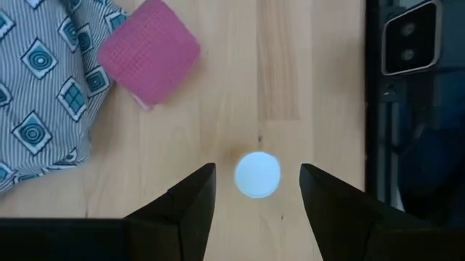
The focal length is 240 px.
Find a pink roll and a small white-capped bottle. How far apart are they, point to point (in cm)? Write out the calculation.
Pink roll: pixel (150, 51), depth ≈ 13.9 cm
Small white-capped bottle: pixel (258, 174), depth ≈ 12.8 cm
Gap in the image plane ≈ 9.5 cm
Depth gap = 13.9 - 12.8 = 1.1 cm
Straight-line distance = sqrt(gap in the image plane^2 + depth gap^2) = sqrt(9.5^2 + 1.1^2) = 9.6 cm
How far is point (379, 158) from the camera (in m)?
0.204
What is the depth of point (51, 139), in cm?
13.1
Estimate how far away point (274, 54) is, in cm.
19.2
